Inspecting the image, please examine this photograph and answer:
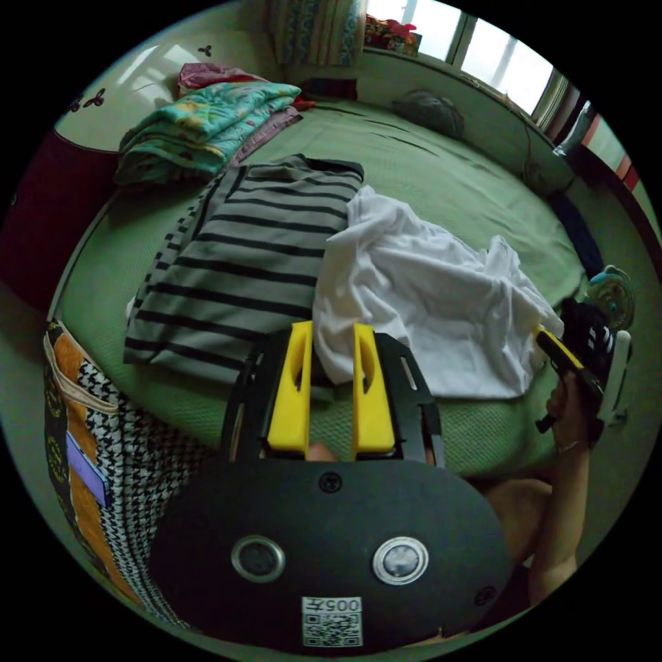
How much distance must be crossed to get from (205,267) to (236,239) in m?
0.054

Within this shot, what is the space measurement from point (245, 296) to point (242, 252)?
0.057 meters

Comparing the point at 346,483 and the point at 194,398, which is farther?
the point at 194,398

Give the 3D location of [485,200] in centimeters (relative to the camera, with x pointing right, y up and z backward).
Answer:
(49.7, 44.8, -42.3)

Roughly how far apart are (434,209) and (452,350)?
31.2 centimetres

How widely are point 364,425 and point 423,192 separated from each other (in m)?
0.524

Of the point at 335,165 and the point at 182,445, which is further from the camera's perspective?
the point at 182,445

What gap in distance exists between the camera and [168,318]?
196 mm

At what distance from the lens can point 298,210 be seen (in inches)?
9.66

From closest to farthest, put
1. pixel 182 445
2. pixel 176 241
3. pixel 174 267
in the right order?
pixel 174 267 → pixel 176 241 → pixel 182 445

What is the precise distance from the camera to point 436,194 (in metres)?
0.369

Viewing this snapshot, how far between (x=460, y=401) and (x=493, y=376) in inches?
3.38

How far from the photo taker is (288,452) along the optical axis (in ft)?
0.205

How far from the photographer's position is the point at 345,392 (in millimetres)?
240

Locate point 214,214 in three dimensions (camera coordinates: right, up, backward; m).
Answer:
(-0.178, 0.180, -0.221)

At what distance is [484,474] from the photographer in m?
0.234

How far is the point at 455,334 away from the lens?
29.0 cm

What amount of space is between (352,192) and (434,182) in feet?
1.082

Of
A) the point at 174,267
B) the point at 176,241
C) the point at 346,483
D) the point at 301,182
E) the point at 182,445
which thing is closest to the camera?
the point at 346,483

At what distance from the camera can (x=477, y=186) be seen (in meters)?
0.453

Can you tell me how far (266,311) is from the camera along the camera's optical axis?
22.2 centimetres

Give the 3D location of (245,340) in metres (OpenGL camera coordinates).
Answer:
(-0.105, -0.004, -0.215)

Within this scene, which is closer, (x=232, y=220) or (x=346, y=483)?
(x=346, y=483)
